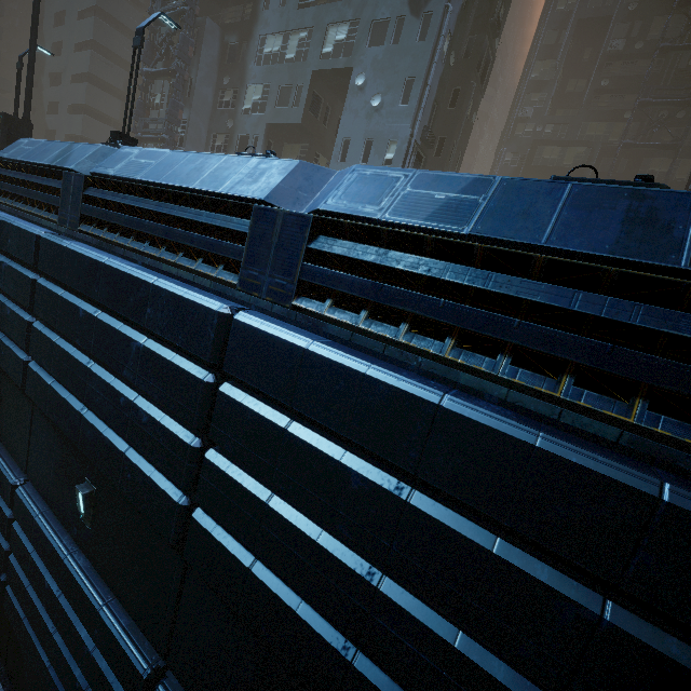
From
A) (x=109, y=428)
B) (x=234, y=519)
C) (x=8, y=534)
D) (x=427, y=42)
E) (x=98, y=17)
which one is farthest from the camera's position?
(x=98, y=17)

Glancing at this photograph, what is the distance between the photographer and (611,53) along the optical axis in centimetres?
3303

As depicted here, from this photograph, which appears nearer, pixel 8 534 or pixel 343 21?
pixel 8 534

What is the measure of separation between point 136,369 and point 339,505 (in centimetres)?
390

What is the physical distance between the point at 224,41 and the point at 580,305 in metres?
32.4

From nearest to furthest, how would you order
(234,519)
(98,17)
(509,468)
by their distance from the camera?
(509,468)
(234,519)
(98,17)

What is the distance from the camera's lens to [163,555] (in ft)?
18.0

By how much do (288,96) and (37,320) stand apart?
69.4 feet

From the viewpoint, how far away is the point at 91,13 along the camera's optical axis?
115ft

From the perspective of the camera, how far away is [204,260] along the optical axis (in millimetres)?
5320

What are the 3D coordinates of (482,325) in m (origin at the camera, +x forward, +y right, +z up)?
(3.17, 1.25, 0.18)

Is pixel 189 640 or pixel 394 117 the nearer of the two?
pixel 189 640

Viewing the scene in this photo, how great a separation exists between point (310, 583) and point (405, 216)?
4.05 metres

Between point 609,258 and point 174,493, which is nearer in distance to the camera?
point 609,258

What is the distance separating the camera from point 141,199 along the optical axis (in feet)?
19.9

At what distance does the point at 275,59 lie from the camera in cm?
2247

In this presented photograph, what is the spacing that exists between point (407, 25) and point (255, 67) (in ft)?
36.0

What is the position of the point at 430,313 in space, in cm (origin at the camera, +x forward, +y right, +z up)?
(341, 84, 31)

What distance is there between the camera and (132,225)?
6148mm

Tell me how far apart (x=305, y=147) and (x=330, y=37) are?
590cm

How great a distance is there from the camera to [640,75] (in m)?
32.0

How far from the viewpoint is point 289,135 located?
77.9 ft

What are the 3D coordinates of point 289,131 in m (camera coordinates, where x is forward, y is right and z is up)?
(23.12, -3.72, 14.34)
